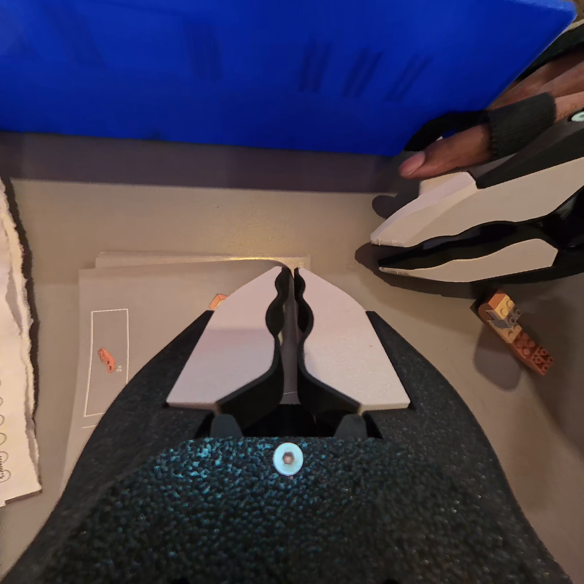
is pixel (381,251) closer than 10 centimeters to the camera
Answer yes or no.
no
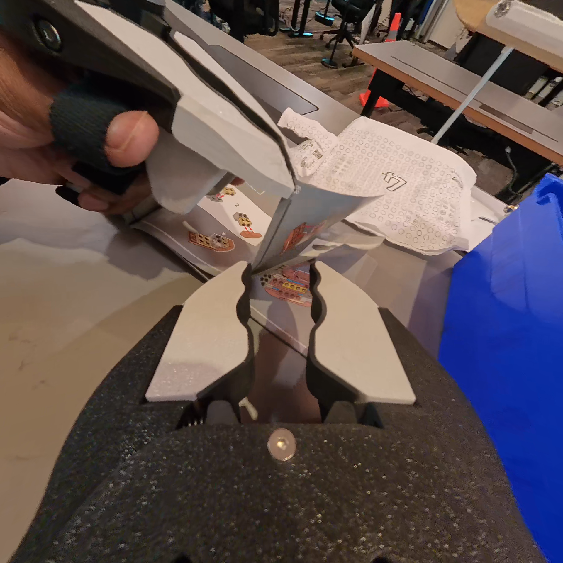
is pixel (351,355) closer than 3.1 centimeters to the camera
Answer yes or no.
no
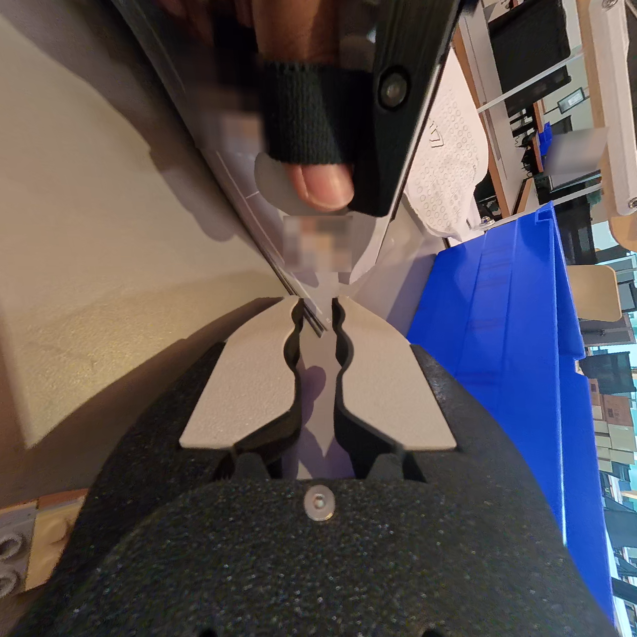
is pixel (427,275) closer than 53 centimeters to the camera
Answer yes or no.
yes
